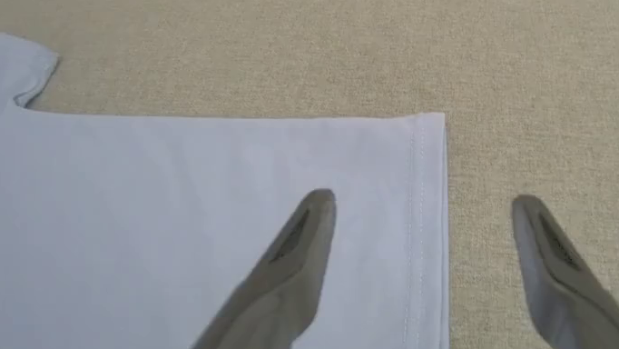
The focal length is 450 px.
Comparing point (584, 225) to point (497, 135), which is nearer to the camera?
point (584, 225)

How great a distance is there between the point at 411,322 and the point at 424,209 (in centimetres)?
6.2

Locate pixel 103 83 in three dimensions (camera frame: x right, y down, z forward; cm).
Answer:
(-14.8, -6.8, 36.4)

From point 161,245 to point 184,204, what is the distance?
2.7cm

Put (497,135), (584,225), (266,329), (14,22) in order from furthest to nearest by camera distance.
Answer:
(14,22) > (497,135) > (584,225) > (266,329)

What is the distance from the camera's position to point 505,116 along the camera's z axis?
265mm

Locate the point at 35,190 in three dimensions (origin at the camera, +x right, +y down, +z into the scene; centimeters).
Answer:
(-17.2, 1.0, 32.6)

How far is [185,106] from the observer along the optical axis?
331 mm

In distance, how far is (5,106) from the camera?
375mm

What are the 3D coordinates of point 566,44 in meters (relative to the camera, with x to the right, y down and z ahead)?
(0.179, -0.091, 0.284)

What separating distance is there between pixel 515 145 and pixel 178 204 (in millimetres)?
206

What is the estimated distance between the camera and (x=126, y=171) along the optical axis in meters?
0.315

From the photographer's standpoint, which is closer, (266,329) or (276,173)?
(266,329)

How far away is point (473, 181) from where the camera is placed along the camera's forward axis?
0.249 meters

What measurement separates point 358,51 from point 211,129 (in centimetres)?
11.6

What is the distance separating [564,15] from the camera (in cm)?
30.0

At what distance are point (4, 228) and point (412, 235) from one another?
0.832 ft

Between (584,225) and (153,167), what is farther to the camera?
(153,167)

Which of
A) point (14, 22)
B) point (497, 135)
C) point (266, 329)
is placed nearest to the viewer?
point (266, 329)

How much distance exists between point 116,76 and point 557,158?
1.041 feet

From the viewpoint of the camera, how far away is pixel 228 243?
0.271 m

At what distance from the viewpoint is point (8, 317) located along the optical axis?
0.943ft

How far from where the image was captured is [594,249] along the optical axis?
21.4 cm
